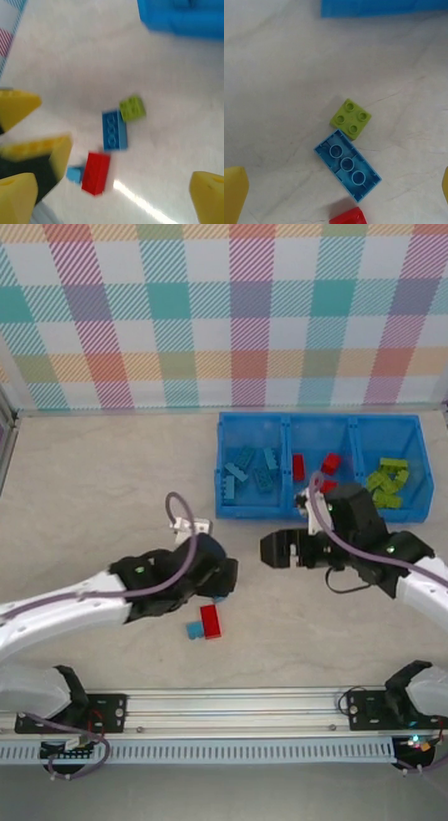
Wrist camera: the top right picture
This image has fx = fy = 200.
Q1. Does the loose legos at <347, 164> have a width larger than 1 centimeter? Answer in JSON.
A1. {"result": true}

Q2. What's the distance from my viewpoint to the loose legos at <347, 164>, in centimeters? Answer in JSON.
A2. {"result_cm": 19.2}

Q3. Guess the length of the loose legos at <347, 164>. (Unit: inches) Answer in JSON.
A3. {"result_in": 2.5}

